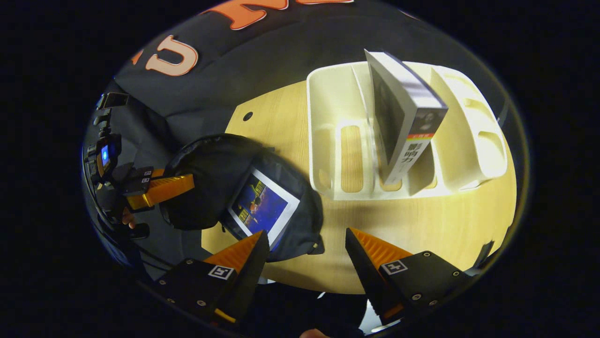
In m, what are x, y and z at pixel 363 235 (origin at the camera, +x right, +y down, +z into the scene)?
(0.057, 0.064, 0.118)

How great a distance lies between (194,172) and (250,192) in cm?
17.6

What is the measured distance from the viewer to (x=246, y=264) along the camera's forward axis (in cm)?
7.9

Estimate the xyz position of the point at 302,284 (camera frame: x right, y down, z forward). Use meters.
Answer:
(0.002, 0.313, 0.276)

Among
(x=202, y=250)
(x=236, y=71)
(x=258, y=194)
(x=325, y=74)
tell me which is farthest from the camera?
(x=202, y=250)

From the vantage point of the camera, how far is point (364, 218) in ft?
0.90

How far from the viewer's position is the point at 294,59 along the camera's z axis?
1.259 feet

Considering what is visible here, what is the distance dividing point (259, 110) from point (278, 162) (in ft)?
1.21

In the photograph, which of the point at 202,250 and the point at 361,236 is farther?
the point at 202,250

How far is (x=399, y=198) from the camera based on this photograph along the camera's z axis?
252 mm

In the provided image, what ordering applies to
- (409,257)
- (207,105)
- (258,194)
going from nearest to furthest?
(409,257) → (258,194) → (207,105)

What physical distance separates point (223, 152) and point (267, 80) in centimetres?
48.5

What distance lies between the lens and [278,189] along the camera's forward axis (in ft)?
1.08

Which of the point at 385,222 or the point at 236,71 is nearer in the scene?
the point at 385,222

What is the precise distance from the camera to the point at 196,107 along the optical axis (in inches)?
25.76

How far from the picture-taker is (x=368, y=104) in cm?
28.3

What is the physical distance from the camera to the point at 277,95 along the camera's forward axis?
56.7 cm

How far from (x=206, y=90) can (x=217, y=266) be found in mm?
816

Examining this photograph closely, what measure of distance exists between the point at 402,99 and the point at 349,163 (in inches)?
9.65

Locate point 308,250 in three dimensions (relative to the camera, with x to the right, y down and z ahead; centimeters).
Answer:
(1.6, 18.8, 28.6)

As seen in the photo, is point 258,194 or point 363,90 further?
point 258,194

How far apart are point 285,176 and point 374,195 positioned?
20.9 centimetres

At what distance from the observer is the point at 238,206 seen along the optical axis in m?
0.38
